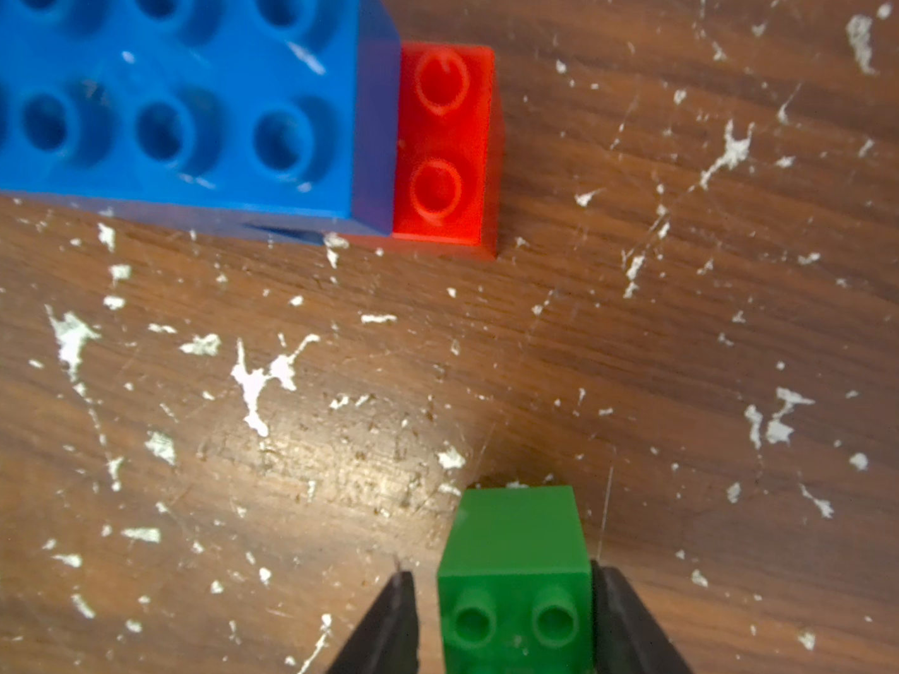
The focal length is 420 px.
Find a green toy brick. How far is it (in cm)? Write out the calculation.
Location: (515, 575)
Opposite edges: (440, 608), (591, 604)
Apparent size = √((591 − 440)² + (608 − 604)²) = 151 px
Physical size ≈ 3.0 cm
Distance = focal length × physical size / apparent size = 420 × 3.0 / 151 = 8.3 cm
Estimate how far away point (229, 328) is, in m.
0.122
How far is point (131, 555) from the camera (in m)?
0.134
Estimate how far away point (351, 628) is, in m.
0.131
